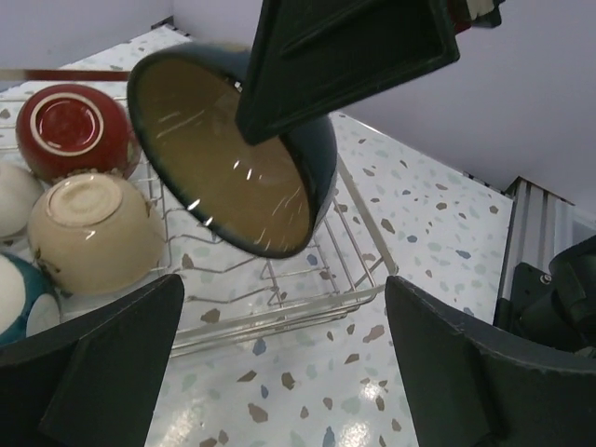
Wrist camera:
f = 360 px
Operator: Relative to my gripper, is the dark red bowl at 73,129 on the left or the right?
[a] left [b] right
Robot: [a]
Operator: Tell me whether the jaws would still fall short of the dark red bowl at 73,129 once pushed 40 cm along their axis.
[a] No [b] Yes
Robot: [a]
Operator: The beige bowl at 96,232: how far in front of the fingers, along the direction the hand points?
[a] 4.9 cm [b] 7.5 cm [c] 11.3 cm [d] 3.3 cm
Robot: [c]
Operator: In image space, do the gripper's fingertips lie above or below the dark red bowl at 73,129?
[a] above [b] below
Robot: [b]
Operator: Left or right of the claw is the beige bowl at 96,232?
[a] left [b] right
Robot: [a]
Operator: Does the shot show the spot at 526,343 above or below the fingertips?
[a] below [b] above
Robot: [a]
